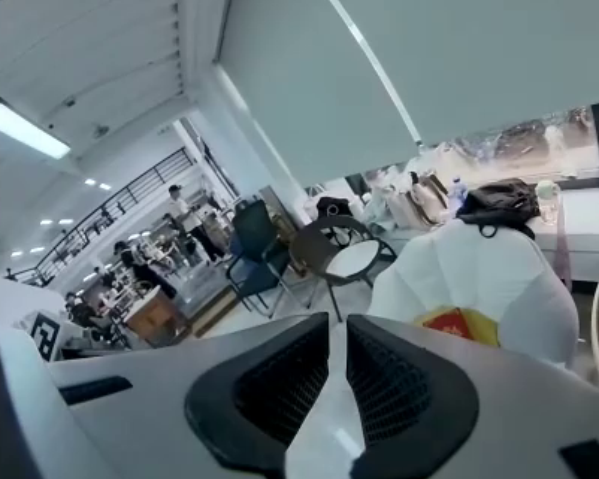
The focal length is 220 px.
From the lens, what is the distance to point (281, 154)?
7.352 ft

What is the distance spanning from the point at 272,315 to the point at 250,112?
2021mm

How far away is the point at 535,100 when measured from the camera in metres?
0.414

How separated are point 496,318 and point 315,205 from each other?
1.493 metres

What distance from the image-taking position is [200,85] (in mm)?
2233

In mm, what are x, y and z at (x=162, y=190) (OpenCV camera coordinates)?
(-3397, -1084, 5208)

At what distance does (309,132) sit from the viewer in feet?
5.278

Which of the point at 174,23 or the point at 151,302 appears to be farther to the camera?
the point at 151,302

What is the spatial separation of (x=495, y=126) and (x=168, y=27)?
8.579ft

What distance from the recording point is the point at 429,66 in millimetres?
647

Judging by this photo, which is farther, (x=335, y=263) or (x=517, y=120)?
(x=335, y=263)

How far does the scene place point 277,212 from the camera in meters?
2.411

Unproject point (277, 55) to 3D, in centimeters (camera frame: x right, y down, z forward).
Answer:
(-21.0, -125.5, 127.3)

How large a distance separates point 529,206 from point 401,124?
719 millimetres

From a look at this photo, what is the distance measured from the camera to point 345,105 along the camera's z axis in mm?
1158

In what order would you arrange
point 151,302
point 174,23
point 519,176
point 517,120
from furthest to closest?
point 151,302 → point 174,23 → point 519,176 → point 517,120

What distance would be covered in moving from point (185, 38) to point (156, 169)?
4322mm

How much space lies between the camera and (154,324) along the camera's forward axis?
8.539 ft

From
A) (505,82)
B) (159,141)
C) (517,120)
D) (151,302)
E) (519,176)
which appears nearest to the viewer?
(505,82)

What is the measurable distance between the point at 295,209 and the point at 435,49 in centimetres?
203.6

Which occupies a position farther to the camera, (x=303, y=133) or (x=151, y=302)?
(x=151, y=302)

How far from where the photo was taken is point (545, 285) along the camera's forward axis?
0.423 meters

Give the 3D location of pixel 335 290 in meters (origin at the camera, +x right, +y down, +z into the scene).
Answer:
(0.281, 0.416, 1.826)
